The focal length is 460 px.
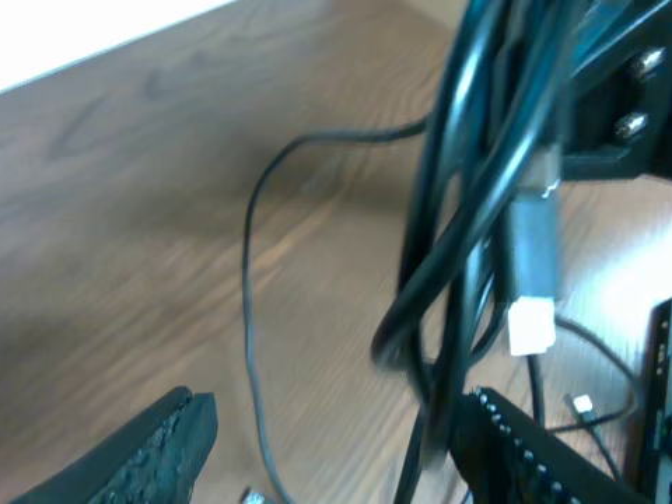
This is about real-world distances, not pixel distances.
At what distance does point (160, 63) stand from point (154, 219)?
0.246 m

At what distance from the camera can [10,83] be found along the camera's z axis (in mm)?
476

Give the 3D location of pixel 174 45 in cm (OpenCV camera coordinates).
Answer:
(-21.2, -27.0, 59.2)

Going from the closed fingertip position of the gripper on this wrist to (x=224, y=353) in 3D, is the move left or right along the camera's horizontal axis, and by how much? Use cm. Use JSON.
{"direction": "left", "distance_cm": 9.2}

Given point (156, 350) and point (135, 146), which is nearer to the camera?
point (156, 350)

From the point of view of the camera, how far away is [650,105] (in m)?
0.147

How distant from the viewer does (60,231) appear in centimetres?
39.9

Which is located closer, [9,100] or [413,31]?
[9,100]

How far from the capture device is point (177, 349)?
1.215 ft

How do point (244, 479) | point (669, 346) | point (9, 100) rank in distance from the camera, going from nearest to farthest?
1. point (244, 479)
2. point (9, 100)
3. point (669, 346)

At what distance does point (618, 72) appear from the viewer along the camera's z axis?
141 mm

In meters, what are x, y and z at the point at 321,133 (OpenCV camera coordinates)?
(-0.018, -0.149, 0.574)

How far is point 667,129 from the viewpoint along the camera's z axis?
0.513 feet

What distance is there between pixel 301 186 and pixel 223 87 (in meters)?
0.178

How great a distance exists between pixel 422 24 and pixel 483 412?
87.5 centimetres

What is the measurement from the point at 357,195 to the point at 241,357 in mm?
238

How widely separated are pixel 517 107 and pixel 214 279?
1.222ft

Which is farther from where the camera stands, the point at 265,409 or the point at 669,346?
the point at 669,346

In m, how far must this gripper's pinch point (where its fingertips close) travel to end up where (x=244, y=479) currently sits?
0.278

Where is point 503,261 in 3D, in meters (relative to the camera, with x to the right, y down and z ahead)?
(0.030, 0.002, 0.083)

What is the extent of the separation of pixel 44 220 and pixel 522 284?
1.426 feet

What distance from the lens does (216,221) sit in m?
0.452

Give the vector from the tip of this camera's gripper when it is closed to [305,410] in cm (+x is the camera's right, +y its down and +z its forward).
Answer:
(-2.3, 9.6, 27.6)

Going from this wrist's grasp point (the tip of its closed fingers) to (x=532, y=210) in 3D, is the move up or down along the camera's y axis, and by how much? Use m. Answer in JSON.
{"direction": "up", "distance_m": 0.041}

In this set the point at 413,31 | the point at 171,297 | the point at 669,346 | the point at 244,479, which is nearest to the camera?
the point at 244,479

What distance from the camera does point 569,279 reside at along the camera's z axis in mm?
549

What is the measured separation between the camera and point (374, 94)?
2.151 feet
